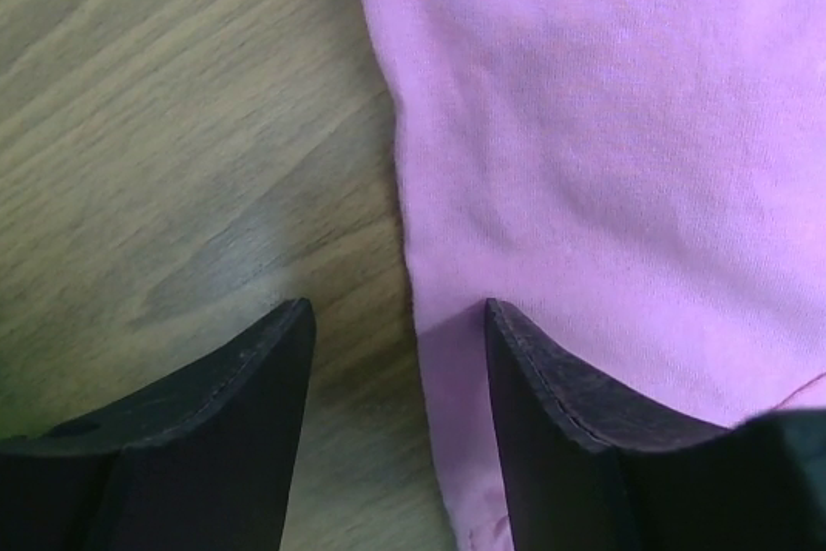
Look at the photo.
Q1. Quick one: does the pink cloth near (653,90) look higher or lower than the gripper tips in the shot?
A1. higher

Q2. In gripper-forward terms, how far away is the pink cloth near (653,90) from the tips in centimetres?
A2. 3.2

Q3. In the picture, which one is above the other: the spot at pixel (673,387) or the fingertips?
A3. the fingertips

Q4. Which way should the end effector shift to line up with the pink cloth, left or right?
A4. right

